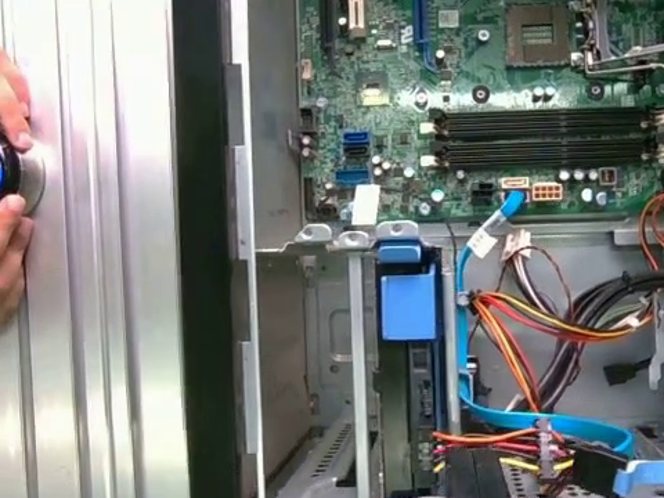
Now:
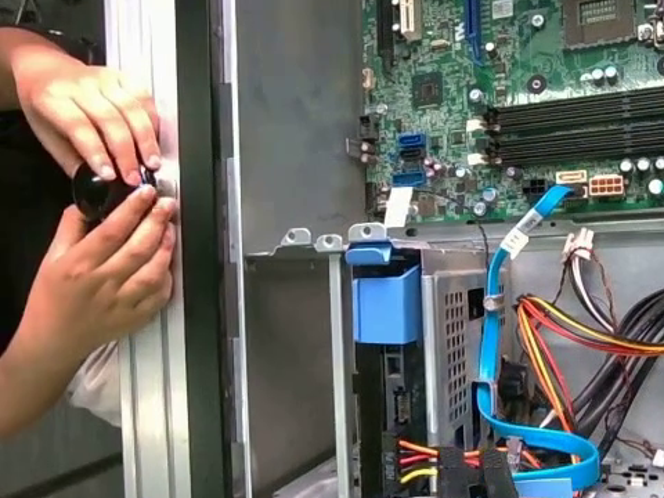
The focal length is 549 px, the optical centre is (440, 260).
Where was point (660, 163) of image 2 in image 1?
[593, 175]
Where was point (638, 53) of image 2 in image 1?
[570, 76]
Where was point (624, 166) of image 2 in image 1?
[563, 176]
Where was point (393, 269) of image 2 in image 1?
[417, 266]
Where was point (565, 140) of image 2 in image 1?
[509, 148]
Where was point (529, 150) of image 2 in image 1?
[475, 155]
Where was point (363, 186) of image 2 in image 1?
[300, 180]
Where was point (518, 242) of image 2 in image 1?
[482, 241]
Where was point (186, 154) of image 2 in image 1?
[185, 138]
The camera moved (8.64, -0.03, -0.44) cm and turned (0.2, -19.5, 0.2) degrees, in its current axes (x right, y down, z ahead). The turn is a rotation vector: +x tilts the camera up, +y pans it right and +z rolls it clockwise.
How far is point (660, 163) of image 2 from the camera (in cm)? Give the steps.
In image 1: (593, 175)
Lens distortion: small
Without the rotation = (593, 175) rotated by (-0.2, 19.5, -0.2) degrees = (825, 161)
Shift in x = 825 - 660 = 165 px
Pixels from centre = 825 - 440 = 385 px
Depth = (focal length * move right - pixels from centre * move ahead) / shift = (549 * 8.64 - 385 * (-0.44)) / 165 = (4743.36 - (-169.4)) / 165 = 4912.76 / 165 = 29.8 cm
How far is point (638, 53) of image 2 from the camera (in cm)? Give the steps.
In image 1: (570, 76)
Lens distortion: small
Without the rotation = (570, 76) rotated by (-0.2, 19.5, -0.2) degrees = (793, 48)
Shift in x = 793 - 638 = 155 px
Pixels from centre = 793 - 440 = 353 px
Depth = (focal length * move right - pixels from centre * move ahead) / shift = (549 * 8.64 - 353 * (-0.44)) / 155 = (4743.36 - (-155.32)) / 155 = 4898.68 / 155 = 31.6 cm
